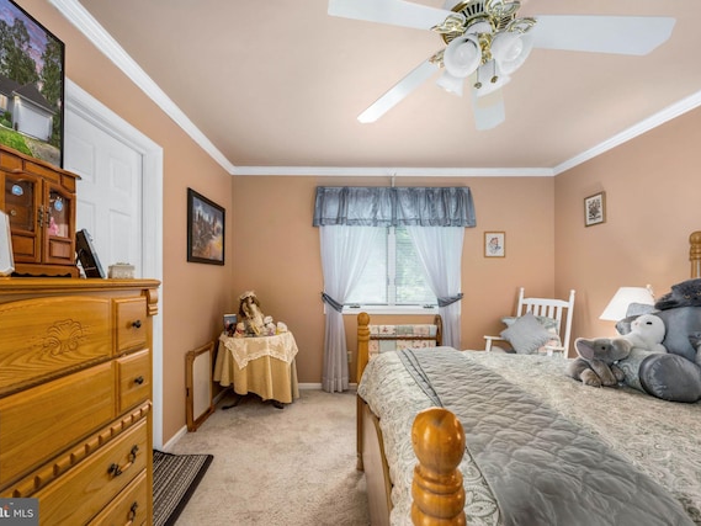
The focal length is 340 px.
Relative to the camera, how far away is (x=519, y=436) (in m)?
1.04

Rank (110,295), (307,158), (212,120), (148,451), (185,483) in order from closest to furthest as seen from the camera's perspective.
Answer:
(110,295) < (148,451) < (185,483) < (212,120) < (307,158)

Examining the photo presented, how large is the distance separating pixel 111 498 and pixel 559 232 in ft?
14.4

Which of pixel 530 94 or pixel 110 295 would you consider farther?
pixel 530 94

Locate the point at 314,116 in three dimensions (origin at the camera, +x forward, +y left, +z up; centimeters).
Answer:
(266, 28, 114)

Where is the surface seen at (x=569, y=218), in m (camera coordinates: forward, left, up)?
(3.78, -2.40, 0.49)

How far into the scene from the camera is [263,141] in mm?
3166

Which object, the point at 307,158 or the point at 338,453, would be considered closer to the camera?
the point at 338,453

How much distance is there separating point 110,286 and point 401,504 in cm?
114

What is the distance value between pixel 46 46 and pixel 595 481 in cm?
239

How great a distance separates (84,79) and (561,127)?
335 centimetres

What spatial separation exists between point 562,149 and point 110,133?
3.82 m

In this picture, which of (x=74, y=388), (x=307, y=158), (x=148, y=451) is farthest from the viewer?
(x=307, y=158)

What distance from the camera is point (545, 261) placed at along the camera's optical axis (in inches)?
159

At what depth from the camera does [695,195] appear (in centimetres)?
244

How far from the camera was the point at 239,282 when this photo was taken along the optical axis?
13.0ft

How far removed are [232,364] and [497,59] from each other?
10.1 feet

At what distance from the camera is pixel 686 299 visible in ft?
5.93

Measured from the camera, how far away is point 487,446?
981 mm

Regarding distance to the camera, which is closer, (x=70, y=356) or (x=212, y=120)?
(x=70, y=356)

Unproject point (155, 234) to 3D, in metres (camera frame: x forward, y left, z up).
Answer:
(2.41, 1.38, 0.20)

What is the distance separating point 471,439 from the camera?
3.36ft

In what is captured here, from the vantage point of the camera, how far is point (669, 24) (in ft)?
3.76
